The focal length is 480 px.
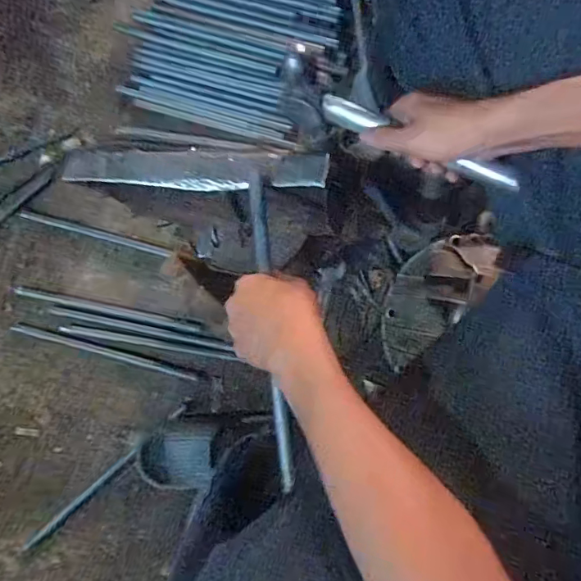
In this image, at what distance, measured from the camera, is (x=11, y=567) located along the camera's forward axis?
2.749 ft

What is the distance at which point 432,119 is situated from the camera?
395mm

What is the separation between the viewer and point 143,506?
83.2 centimetres

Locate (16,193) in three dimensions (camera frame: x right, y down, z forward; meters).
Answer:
(-0.505, -0.182, 0.913)

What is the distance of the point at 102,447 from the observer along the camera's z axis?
0.852 m

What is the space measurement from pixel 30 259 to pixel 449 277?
728 millimetres

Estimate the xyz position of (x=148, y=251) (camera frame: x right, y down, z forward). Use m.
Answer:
(-0.253, -0.073, 0.879)

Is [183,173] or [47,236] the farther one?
[47,236]

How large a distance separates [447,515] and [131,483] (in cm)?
65.7

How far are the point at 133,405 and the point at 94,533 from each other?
20.7 cm

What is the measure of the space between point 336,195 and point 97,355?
1.639 feet

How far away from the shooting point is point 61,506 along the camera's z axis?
847 mm

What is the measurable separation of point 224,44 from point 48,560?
93.6 cm

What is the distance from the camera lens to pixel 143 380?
852 mm

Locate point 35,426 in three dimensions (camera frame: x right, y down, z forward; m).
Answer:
(-0.428, 0.226, 0.862)

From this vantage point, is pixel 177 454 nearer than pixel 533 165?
No

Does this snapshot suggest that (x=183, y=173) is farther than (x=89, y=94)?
No

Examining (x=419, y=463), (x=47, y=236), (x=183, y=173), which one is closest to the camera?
(x=419, y=463)

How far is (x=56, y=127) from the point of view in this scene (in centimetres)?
92.9

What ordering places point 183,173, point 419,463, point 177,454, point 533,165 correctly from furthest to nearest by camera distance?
point 177,454, point 183,173, point 533,165, point 419,463

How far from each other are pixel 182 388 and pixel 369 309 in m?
0.349

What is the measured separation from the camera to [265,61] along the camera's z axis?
87.5cm

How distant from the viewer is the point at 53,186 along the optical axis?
90.2 centimetres
